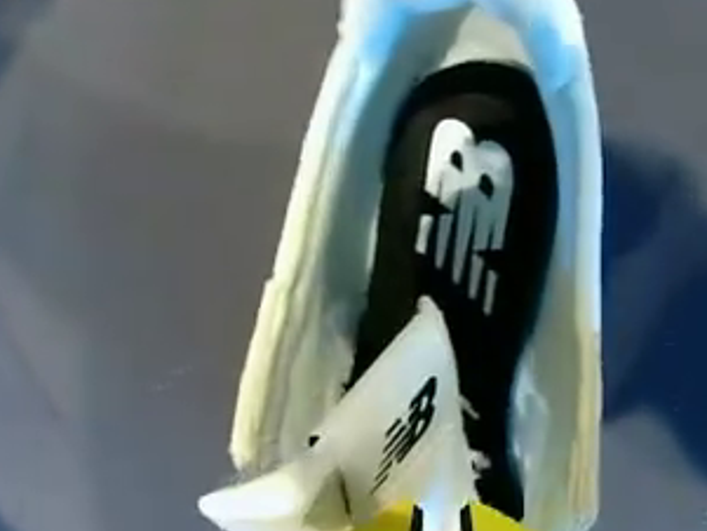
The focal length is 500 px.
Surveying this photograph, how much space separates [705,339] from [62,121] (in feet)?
1.119

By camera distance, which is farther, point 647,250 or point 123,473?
point 123,473

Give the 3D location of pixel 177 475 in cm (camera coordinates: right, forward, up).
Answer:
(-9.9, 23.8, -10.8)

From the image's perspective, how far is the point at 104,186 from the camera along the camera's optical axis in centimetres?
23.1

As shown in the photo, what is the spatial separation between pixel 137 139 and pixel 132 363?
0.364ft

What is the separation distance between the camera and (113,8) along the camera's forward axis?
0.731 ft

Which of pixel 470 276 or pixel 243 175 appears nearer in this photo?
pixel 470 276

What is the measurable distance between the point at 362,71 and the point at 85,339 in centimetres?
21.7

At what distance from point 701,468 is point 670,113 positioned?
16.4cm

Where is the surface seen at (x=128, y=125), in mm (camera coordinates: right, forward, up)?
(-115, 224, 71)

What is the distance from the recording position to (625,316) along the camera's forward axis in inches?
7.06

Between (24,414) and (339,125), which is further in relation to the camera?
(24,414)

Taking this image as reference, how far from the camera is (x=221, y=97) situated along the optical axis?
0.211m

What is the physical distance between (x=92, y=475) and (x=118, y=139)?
0.637 feet

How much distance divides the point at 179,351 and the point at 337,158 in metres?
0.151

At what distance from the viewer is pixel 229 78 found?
21.0 cm

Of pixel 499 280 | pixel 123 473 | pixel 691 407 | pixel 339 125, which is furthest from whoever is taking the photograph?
pixel 123 473

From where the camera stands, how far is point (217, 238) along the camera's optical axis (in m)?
0.217

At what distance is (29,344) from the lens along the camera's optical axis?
10.12 inches

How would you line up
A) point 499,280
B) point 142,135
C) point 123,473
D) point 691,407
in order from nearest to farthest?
point 499,280, point 691,407, point 142,135, point 123,473

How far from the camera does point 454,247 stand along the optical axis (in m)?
0.156

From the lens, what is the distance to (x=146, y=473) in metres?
0.244

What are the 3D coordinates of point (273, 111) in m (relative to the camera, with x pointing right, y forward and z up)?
(-0.036, 0.206, 0.066)
